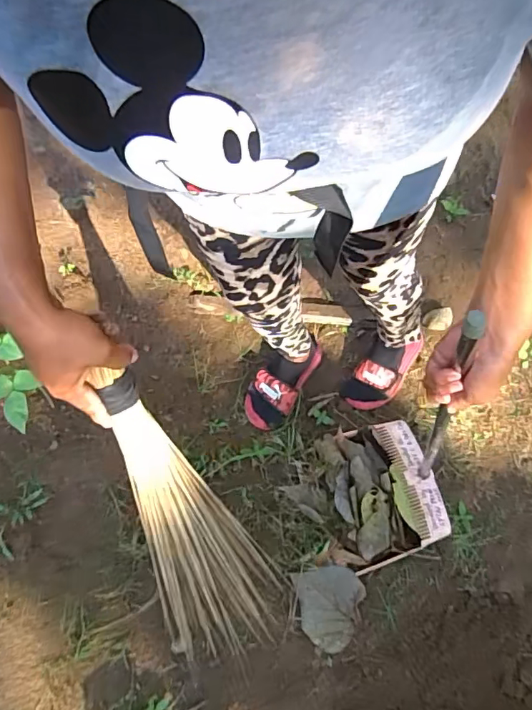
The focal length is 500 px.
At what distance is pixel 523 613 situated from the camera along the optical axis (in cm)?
105.9

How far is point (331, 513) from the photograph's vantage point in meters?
1.090

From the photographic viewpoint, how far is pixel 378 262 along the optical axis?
2.364 feet

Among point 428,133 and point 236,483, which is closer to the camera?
point 428,133

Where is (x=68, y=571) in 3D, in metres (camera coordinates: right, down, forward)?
(-0.399, 0.436, 1.088)

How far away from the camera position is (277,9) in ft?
0.628

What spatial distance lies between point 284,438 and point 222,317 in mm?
349

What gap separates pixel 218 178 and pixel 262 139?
0.143 feet

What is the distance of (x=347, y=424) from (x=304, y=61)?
0.999 m

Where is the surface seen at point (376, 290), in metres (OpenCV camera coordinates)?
(0.179, -0.105, 0.797)

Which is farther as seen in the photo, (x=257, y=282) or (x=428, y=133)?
(x=257, y=282)

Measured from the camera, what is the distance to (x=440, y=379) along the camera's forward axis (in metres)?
0.525

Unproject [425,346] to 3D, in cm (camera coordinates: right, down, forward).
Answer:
(42.7, -2.6, 131.9)

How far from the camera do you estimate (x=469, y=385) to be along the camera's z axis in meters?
0.515

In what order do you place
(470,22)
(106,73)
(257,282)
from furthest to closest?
(257,282) → (106,73) → (470,22)

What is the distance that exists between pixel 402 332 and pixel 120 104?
0.921m

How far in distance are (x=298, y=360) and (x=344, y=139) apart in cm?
94.8

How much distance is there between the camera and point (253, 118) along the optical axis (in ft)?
0.804

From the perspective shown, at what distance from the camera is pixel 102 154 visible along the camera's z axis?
0.914 ft

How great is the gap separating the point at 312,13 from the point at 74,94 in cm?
12.2

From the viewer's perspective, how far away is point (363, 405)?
124.4cm

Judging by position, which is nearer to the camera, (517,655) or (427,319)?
(517,655)

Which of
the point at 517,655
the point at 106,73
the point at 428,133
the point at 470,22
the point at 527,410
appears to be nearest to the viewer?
the point at 470,22
